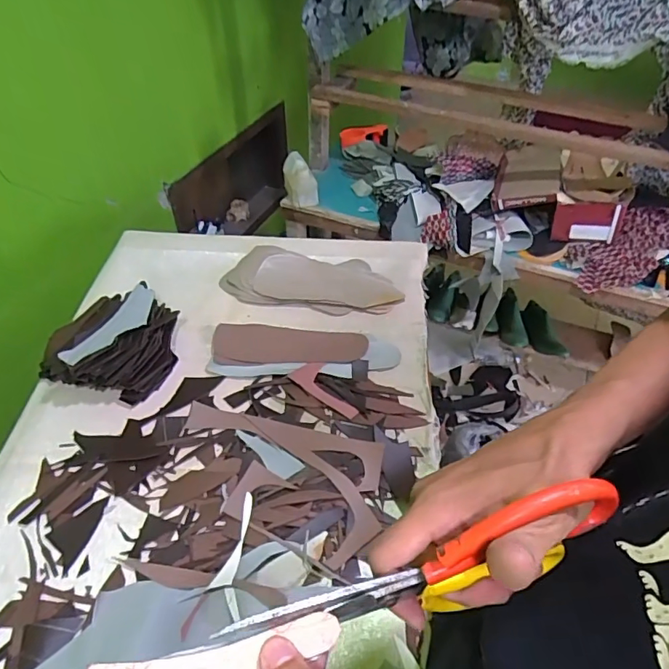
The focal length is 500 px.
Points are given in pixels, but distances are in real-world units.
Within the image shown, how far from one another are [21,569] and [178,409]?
0.259m

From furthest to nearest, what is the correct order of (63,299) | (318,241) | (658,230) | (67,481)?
1. (63,299)
2. (658,230)
3. (318,241)
4. (67,481)

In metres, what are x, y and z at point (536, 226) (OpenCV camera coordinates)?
(0.489, -0.261, 1.205)

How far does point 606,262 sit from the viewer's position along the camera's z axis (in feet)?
3.610

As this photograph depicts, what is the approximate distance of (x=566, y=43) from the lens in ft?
2.955

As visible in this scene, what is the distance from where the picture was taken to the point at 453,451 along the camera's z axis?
1.334m

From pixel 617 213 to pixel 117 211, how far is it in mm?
1128

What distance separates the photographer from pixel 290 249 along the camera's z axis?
3.080ft

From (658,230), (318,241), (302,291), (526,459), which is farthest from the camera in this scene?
(658,230)

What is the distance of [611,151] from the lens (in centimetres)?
103.5

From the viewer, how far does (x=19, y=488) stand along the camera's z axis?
2.102ft

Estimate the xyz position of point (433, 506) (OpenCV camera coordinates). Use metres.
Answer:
(0.053, 0.092, 0.268)

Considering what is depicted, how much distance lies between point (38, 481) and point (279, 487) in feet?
1.035

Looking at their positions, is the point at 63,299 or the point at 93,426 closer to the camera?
the point at 93,426

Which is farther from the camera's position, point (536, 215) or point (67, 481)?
point (536, 215)

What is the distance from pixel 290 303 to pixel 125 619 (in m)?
0.509

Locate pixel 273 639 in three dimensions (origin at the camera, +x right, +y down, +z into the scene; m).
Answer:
(-0.029, 0.142, 0.232)

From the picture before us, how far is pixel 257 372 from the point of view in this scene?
76.6cm

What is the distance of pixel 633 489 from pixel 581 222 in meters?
0.979

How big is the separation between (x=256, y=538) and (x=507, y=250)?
86.0 centimetres

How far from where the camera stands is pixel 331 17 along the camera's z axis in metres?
1.065

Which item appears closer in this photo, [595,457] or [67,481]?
[595,457]

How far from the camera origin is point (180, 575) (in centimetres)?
56.7
